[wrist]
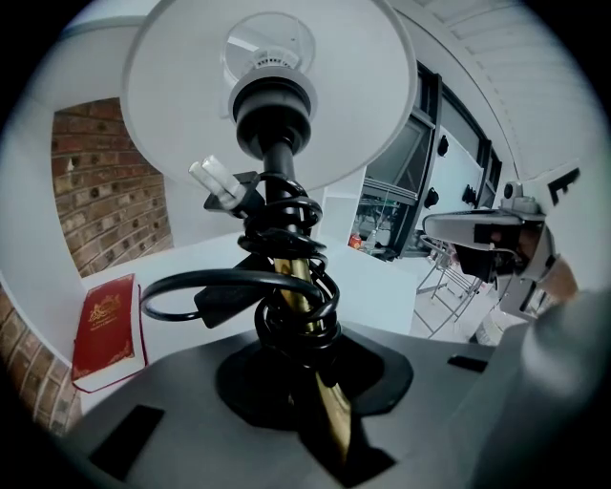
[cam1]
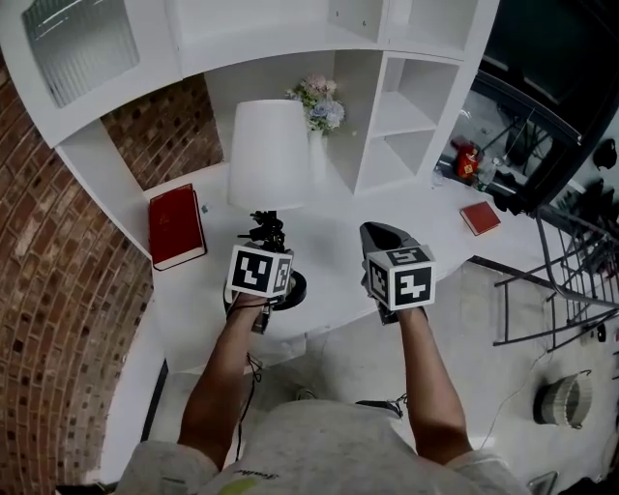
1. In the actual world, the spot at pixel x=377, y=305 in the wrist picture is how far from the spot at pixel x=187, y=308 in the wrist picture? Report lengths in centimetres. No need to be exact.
~50 cm
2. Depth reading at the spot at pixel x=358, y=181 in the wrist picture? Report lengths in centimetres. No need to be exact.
~57 cm
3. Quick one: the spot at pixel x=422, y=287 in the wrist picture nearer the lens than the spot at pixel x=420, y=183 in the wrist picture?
no
